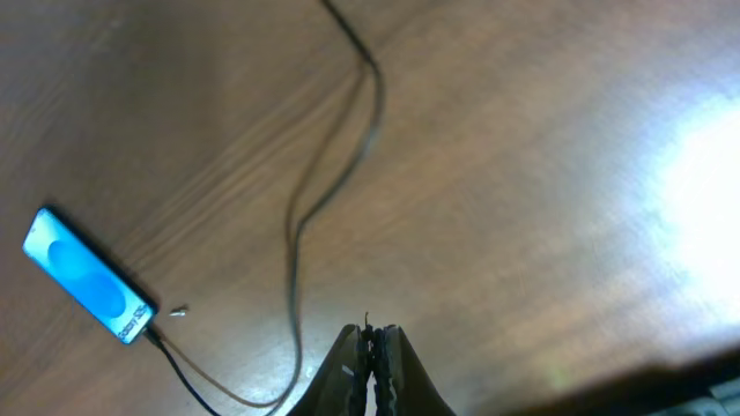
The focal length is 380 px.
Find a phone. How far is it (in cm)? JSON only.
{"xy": [65, 253], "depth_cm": 39.2}
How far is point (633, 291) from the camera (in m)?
0.27
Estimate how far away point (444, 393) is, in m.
0.34
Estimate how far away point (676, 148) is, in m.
0.24
